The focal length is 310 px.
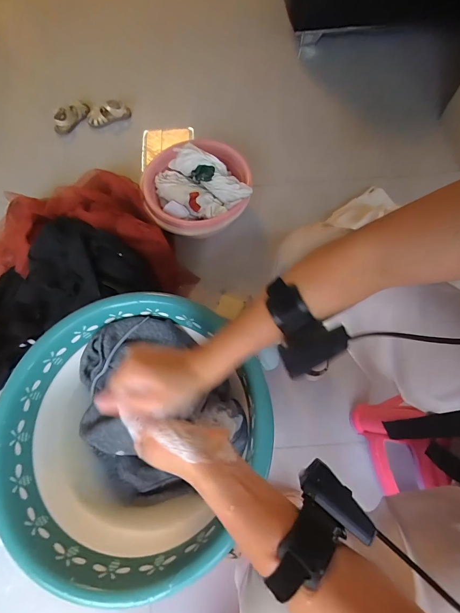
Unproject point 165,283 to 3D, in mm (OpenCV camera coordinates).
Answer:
(-164, -59, 796)

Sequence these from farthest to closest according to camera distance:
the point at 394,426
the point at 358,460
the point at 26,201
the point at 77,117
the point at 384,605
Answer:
the point at 77,117 > the point at 26,201 > the point at 358,460 > the point at 394,426 > the point at 384,605

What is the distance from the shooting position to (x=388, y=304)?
1.256ft

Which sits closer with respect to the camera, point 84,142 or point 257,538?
point 257,538

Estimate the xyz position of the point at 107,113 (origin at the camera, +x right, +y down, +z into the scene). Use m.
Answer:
(-0.449, -0.704, 1.134)

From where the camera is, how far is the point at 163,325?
1.620 feet

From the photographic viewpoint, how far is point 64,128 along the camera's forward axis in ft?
3.698

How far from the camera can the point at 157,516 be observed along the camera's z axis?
455 mm

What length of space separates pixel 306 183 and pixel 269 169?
0.544ft

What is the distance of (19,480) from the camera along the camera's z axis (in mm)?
416

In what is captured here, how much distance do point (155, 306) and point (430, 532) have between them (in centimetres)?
44.1

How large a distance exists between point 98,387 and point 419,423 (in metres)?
0.525

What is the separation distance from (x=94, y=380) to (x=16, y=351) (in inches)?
17.59

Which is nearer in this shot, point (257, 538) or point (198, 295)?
point (257, 538)

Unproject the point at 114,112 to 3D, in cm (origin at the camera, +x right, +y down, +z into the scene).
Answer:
(-42.4, -71.2, 113.7)

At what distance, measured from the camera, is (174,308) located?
0.480 m

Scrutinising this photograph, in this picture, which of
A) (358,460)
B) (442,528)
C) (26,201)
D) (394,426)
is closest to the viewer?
(442,528)

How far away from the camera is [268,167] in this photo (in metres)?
1.029

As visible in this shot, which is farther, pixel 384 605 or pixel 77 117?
pixel 77 117

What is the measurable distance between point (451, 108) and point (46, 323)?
169.4 cm

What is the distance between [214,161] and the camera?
2.877ft

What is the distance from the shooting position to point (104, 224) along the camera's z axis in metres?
0.737

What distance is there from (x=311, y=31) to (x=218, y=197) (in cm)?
122.5
